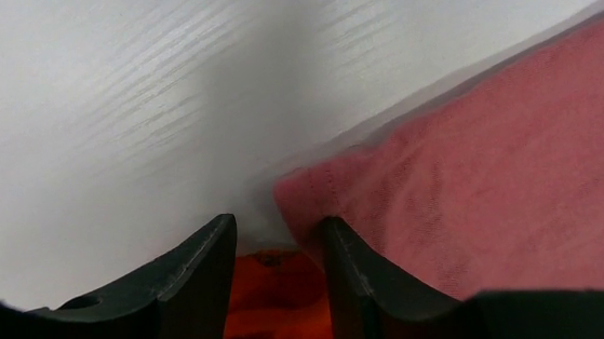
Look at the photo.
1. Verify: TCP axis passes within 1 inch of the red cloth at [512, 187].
no
